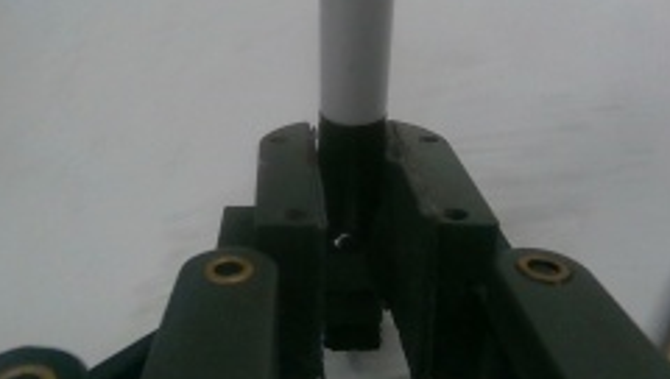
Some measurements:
Q: Which is closer: point (344, 274), point (194, 299)?
A: It's point (194, 299).
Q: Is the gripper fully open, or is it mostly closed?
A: Mostly closed.
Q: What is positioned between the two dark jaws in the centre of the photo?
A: A pale cylindrical object with a black lower end is between the two jaws.
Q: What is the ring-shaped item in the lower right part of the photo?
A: It is a brass-coloured ring set into a dark part of the gripper.
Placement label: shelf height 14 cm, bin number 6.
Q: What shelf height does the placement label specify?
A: 14 cm.
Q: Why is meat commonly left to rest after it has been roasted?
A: Resting allows the meat to retain more of its juices when it is carved.
